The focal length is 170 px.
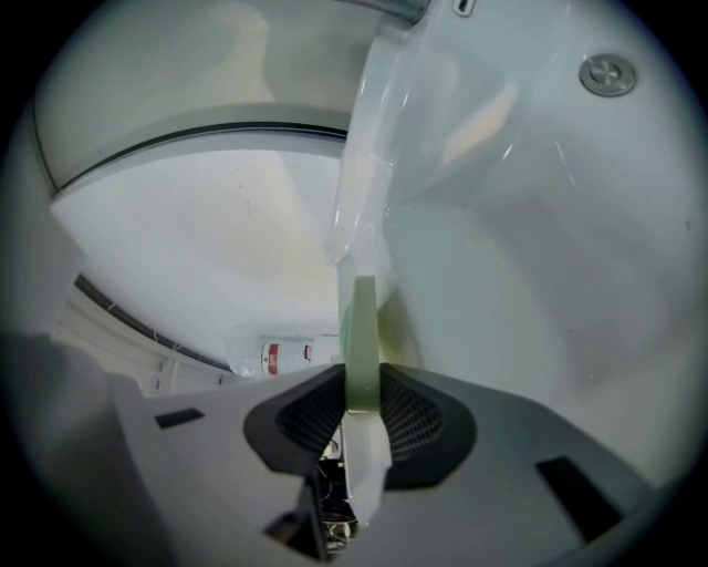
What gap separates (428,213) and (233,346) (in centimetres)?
127.8

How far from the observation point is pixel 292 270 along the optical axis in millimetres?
500

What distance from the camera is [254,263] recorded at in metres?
0.454

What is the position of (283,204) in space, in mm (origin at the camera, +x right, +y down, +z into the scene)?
(-165, -166, 315)

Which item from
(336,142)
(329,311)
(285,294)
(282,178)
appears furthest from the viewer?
(329,311)

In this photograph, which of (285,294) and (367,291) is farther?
(285,294)

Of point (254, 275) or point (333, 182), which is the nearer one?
point (333, 182)

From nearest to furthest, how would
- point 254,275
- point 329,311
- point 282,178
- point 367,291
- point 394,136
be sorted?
point 367,291 → point 394,136 → point 282,178 → point 254,275 → point 329,311

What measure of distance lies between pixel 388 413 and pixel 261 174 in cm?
38.9

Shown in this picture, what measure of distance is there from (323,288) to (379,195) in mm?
428

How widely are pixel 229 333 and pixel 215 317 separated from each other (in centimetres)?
28.1

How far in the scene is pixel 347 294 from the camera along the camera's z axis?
1.108ft

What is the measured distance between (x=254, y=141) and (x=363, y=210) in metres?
0.269

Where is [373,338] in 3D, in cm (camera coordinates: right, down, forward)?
(0.8, 3.9, 11.3)

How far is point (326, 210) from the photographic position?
0.343 metres

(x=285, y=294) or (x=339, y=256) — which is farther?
(x=285, y=294)

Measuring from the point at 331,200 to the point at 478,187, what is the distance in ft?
0.876

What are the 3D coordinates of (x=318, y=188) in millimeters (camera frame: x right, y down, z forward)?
(-86, -186, 298)

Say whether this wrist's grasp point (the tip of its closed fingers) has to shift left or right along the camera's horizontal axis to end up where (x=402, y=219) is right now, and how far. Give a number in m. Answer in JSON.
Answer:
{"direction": "right", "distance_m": 0.058}

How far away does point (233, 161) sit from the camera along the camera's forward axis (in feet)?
0.720

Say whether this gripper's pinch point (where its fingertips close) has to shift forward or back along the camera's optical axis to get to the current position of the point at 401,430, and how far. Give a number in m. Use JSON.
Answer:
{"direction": "back", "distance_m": 0.033}

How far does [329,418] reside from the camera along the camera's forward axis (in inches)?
3.23

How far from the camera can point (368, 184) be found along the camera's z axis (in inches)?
10.43

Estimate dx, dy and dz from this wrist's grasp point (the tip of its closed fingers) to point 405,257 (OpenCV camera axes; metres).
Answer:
(0.054, -0.080, 0.067)

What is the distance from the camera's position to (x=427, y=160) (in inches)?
6.66

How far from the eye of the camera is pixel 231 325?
85.2 cm

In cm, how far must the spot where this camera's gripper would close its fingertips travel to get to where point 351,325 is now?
2.6
